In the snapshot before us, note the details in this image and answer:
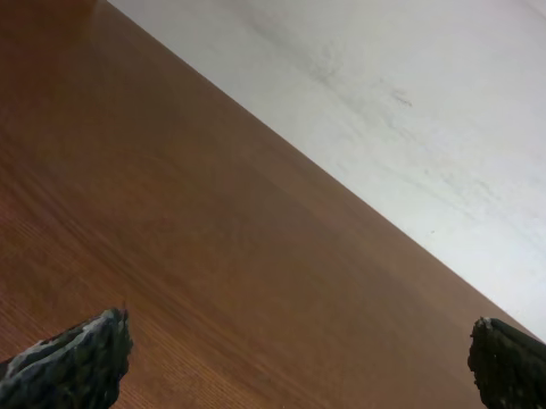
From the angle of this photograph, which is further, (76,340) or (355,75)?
(355,75)

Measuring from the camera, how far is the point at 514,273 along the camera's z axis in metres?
0.584

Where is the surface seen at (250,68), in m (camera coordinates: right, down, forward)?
(-0.036, -0.231, 0.632)

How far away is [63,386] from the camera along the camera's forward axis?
0.243ft

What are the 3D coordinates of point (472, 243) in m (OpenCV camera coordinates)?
(0.338, 0.066, 0.594)

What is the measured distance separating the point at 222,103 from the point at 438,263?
45.8 cm

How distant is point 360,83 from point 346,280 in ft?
1.037

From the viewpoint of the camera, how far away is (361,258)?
49.6 cm

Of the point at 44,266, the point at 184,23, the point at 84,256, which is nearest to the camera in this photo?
the point at 44,266

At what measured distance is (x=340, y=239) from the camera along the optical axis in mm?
505

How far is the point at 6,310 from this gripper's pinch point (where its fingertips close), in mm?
223

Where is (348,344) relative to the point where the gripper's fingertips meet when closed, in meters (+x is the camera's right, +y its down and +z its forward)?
(0.067, 0.106, 0.267)

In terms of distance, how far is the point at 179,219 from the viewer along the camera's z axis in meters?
0.372

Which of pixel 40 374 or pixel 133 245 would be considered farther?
pixel 133 245

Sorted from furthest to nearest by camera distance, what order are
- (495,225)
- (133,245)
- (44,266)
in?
1. (495,225)
2. (133,245)
3. (44,266)

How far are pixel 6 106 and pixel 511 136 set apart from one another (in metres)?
0.621

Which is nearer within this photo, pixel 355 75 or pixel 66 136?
pixel 66 136

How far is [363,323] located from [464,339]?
0.617ft

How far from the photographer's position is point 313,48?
22.87 inches

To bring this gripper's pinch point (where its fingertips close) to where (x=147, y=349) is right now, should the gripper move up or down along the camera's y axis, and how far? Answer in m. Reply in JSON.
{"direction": "down", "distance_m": 0.066}

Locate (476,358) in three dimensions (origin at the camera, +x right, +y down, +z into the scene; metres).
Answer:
(0.054, 0.041, 0.092)

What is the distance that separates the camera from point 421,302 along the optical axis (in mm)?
492

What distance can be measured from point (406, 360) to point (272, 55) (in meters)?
0.493

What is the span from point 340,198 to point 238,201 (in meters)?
0.217

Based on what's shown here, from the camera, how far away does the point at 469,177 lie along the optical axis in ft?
1.838

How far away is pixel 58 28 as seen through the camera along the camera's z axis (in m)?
0.524

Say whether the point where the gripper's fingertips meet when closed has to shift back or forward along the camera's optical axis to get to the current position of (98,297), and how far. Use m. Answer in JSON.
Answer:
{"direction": "forward", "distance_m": 0.177}
